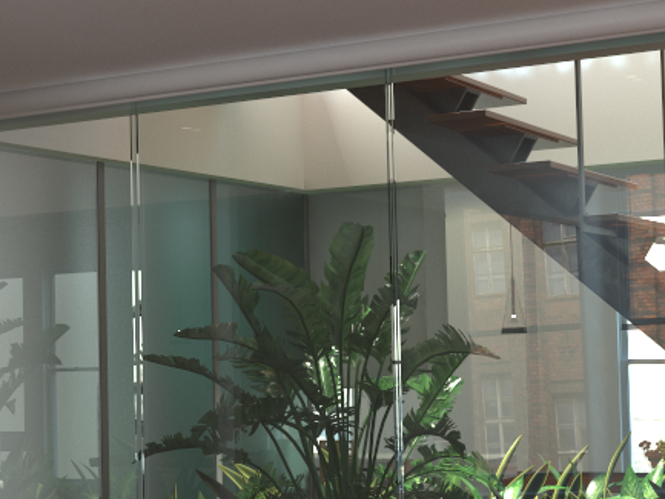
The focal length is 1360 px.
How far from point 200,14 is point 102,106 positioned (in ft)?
3.40

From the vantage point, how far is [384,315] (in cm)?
383

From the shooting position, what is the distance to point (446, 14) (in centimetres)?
351

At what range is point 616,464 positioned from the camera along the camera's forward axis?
345cm

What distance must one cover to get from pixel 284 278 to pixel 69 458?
3.31ft

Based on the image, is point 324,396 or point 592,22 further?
point 324,396

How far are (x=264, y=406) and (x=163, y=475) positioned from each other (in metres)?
0.43

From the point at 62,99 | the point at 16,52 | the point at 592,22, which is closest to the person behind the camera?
the point at 592,22

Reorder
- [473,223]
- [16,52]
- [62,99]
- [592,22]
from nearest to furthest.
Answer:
1. [592,22]
2. [473,223]
3. [16,52]
4. [62,99]

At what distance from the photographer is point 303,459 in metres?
3.95

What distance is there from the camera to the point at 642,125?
3453 millimetres

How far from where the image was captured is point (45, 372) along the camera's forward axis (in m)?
4.53

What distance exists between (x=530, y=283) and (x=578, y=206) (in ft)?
0.80

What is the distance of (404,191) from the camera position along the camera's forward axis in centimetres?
381

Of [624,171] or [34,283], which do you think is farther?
[34,283]

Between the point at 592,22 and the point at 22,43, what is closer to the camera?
the point at 592,22

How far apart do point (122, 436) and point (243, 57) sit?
1256mm

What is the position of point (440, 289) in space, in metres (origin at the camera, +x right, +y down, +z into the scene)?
(0.30, 0.11, 3.74)

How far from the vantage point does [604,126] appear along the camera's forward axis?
351 centimetres

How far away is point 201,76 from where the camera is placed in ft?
13.4

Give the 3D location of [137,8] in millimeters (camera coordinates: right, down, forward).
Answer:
(-475, -593, 3437)

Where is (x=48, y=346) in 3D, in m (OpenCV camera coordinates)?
(-0.91, 0.31, 4.52)

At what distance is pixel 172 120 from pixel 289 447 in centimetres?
107
